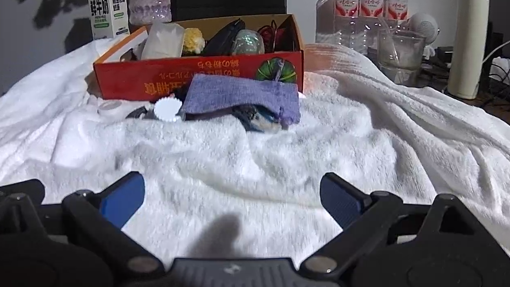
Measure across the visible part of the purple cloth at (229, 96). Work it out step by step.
True span ~ 13.8 cm
Edge pixels: (187, 92), (298, 104)
Apparent span = sqrt((298 - 187)**2 + (104 - 92)**2) = 112 px
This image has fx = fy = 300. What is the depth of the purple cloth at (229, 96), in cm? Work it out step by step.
Depth = focal length * true span / apparent span = 300 * 13.8 / 112 = 37.0 cm
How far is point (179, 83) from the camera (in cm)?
45.1
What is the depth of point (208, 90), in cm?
37.6
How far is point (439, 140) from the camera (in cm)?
24.7
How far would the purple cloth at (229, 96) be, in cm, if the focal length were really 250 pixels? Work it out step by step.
Depth = focal length * true span / apparent span = 250 * 13.8 / 112 = 30.8 cm
